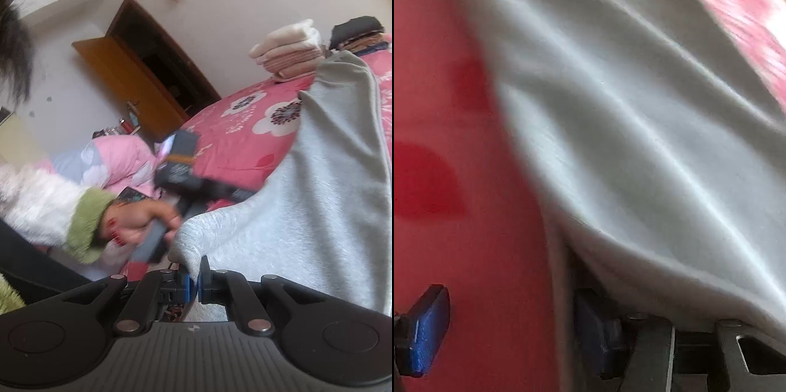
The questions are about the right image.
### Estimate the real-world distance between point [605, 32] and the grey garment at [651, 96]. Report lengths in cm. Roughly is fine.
5cm

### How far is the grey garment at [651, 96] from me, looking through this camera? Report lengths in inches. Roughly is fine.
10in

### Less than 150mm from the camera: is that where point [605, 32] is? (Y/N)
N

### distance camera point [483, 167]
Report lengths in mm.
208mm

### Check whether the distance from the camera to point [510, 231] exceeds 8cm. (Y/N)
Y

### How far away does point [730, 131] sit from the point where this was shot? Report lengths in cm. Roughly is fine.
25cm

